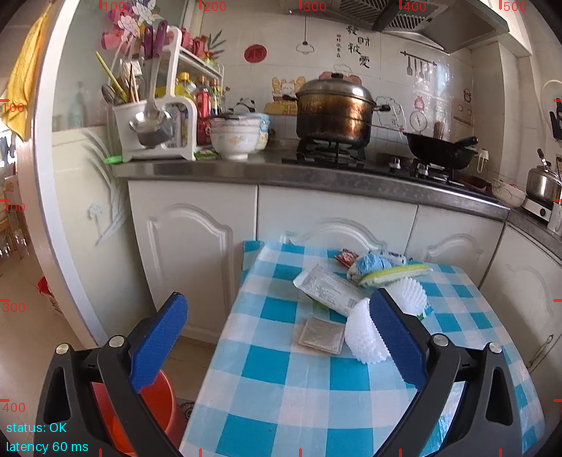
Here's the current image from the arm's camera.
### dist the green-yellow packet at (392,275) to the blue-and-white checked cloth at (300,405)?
256 mm.

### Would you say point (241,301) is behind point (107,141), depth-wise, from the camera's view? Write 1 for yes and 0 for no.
0

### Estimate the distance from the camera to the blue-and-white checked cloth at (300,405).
205 mm.

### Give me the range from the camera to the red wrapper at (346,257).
505 mm.

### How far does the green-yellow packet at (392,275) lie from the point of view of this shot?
349 mm.

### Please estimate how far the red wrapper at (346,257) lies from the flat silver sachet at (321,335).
236 mm.

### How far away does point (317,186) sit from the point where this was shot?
510 mm.

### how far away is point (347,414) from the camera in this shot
191 mm.

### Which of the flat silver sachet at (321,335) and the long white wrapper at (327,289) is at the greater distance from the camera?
The long white wrapper.

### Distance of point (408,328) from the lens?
72 mm.

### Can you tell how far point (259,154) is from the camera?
636 mm.

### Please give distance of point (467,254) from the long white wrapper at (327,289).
552 mm.

